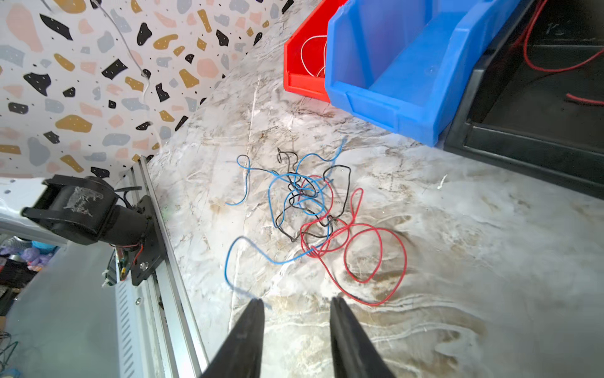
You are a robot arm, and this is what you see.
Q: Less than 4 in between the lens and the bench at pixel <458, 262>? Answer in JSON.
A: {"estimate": false}
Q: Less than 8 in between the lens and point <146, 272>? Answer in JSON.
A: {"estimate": false}
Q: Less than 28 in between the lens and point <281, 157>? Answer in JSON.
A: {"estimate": true}
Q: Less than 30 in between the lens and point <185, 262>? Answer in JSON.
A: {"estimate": true}
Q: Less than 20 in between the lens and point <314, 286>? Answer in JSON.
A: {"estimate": true}
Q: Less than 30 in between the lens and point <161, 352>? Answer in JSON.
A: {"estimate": true}
